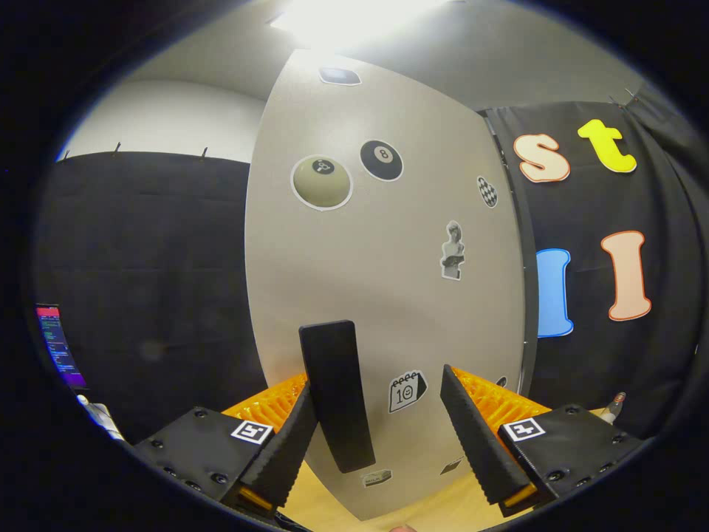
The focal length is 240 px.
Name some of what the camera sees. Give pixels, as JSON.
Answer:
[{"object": "cabinet door", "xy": [382, 244]}]

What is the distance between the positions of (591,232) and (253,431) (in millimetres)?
855

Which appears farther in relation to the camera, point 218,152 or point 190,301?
point 218,152

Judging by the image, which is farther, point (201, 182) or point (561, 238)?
point (201, 182)

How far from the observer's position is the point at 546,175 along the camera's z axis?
55.7cm

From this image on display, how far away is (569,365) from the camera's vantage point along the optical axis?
0.465 metres

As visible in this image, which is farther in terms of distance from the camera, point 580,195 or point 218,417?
point 580,195

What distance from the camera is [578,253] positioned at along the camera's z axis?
0.489 m

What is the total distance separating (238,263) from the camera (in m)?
1.080

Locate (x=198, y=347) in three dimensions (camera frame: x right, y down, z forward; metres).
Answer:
(-0.694, 0.385, 0.833)

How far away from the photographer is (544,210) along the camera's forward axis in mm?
572

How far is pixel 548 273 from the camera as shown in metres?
0.559

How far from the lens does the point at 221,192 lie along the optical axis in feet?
3.517

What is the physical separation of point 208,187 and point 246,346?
90.7cm

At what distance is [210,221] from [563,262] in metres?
1.425

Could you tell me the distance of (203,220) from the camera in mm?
979

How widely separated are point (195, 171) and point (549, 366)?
1775mm

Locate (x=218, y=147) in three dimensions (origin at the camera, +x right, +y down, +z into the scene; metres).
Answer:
(-0.993, -0.951, 1.305)
